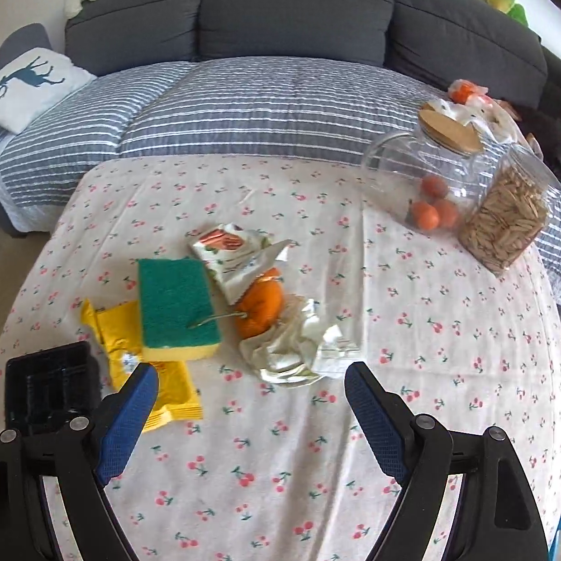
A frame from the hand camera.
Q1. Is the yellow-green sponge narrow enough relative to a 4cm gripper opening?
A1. no

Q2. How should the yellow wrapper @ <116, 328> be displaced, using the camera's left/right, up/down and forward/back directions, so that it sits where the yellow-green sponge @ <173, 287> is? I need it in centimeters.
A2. right 5.9, then up 3.7, then back 0.7

